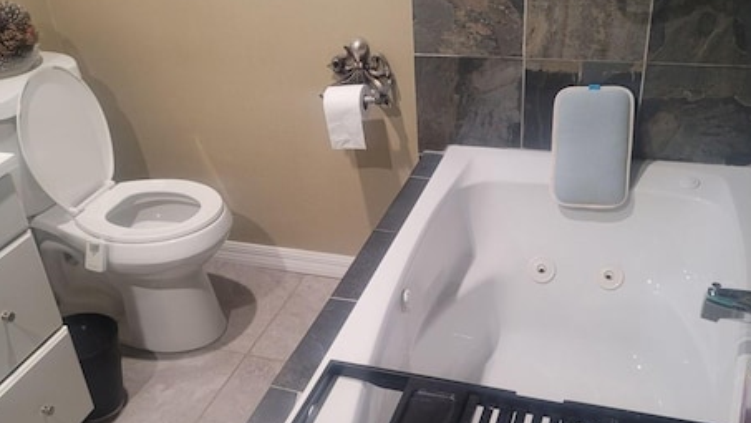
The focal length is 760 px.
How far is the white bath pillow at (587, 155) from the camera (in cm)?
185.9
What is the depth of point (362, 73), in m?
2.109
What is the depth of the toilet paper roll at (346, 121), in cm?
204.3
